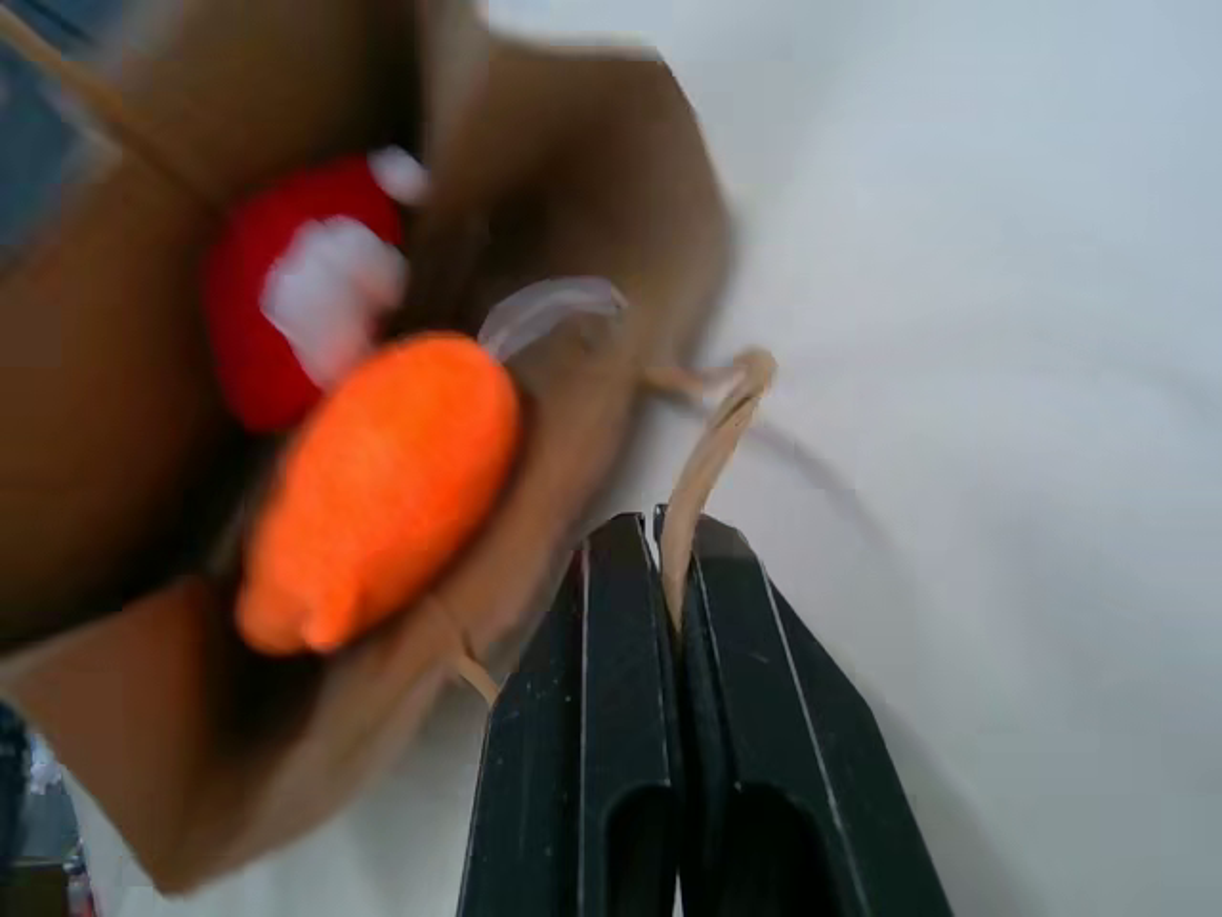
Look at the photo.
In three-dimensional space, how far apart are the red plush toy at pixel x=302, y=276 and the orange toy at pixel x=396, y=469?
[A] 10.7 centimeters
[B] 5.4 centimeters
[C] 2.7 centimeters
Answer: [B]
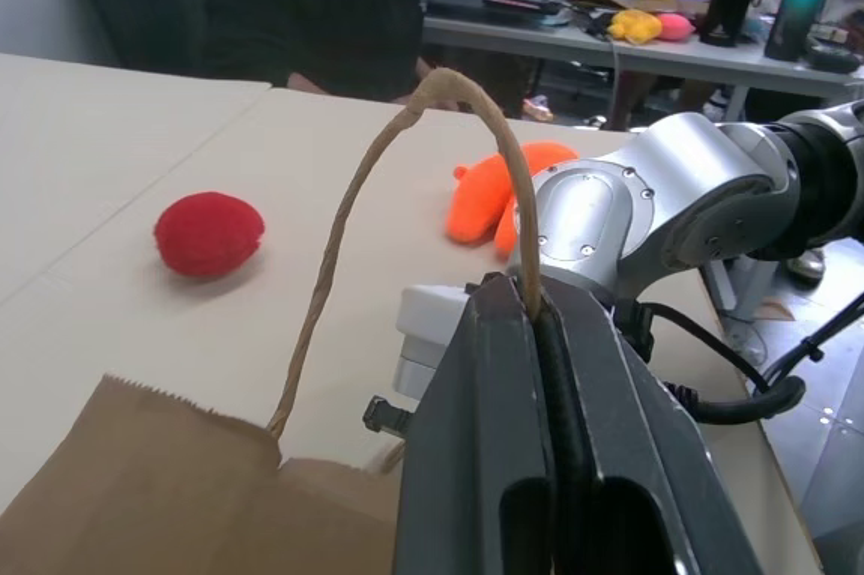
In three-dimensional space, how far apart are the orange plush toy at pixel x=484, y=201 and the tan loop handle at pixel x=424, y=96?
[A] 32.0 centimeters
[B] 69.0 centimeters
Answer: [A]
